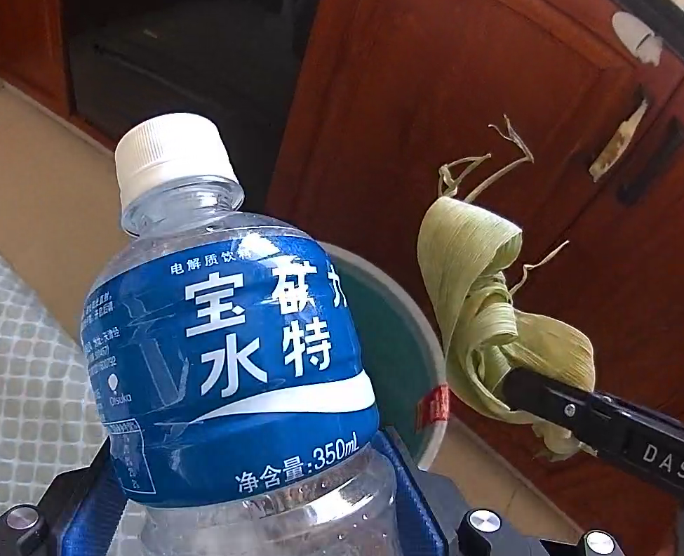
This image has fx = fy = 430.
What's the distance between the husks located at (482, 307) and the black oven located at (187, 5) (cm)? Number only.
59.8
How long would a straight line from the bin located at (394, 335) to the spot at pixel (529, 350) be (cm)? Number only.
19.6
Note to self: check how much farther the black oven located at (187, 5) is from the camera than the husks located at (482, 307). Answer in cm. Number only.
33.4
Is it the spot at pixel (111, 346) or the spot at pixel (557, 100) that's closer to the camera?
spot at pixel (111, 346)
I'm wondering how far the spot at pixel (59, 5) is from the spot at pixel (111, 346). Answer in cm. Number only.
95.4
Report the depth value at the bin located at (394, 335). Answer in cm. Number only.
38.3
